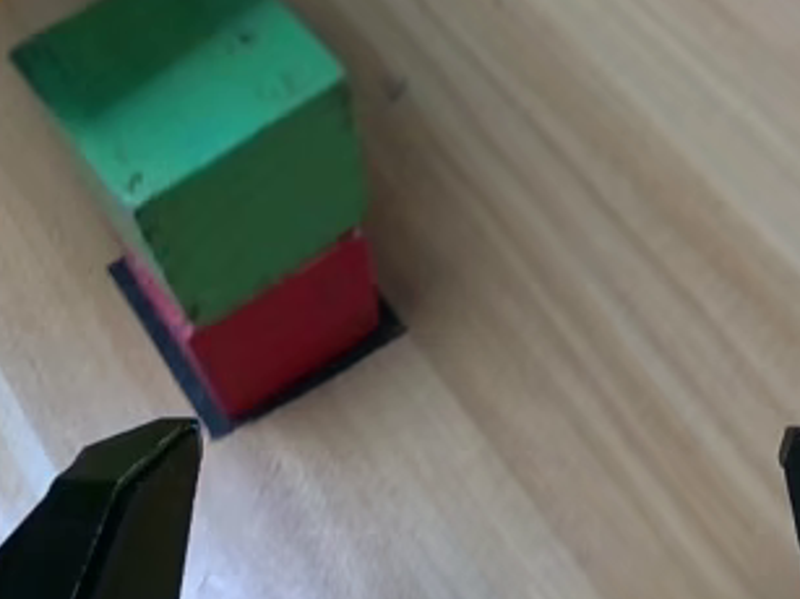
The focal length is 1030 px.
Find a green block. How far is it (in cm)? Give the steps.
Pixel: (201, 102)
Edge pixels: (105, 191), (327, 51)
Size in the image = sqrt((327 - 105)^2 + (191 - 51)^2) = 262 px
Physical size ≈ 4.1 cm
Distance from the camera = focal length * physical size / size in the image = 1030 * 4.1 / 262 = 16.1 cm
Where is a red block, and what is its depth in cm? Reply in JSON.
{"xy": [319, 311], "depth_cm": 20.6}
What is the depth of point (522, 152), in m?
0.248
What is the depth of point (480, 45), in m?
0.263
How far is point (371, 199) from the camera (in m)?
0.245
